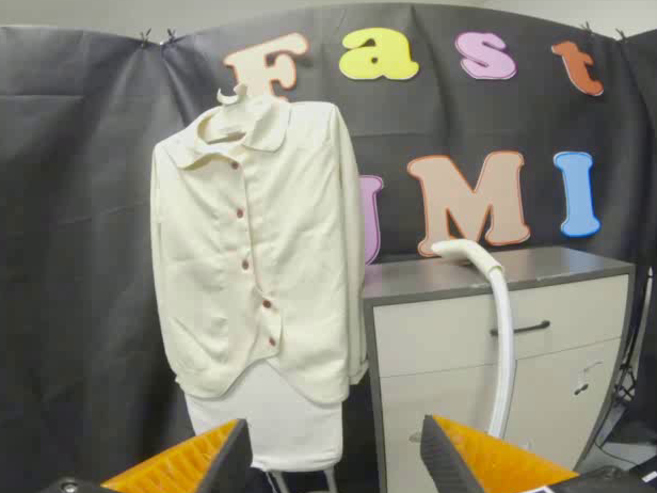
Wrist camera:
Where along the depth axis is pixel (90,358), counting from the camera?
623 mm.
What is the depth value of pixel (361,384)?
656 mm.
Is it pixel (553,271) or pixel (402,156) that's closer to the camera?
Pixel (553,271).
the depth at pixel (428,47)?
877 mm.
Distance of pixel (553,271) relative to pixel (428,47)?
838 mm.
How far is pixel (361,384) to pixel (138,400)?
543 mm.
Would you say pixel (81,234) sits under 270 mm away from the camera?
No.
